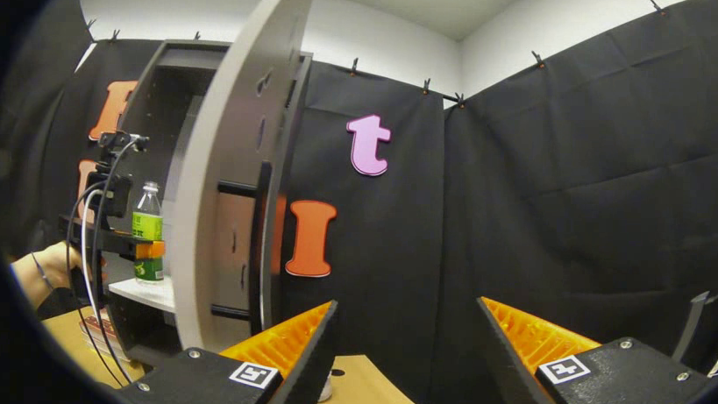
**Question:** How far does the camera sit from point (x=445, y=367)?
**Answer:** 1042 mm

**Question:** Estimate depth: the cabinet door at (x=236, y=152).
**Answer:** 214 mm

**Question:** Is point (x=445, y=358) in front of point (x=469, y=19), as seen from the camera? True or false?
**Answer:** true

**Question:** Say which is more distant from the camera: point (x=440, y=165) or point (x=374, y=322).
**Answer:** point (x=440, y=165)

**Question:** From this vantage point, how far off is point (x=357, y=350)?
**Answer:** 1067 mm

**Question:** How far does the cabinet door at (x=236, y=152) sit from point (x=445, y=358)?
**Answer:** 1297 mm

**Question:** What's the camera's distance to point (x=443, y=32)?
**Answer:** 2069 mm

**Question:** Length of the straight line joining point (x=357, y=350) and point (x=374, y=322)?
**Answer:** 176 mm

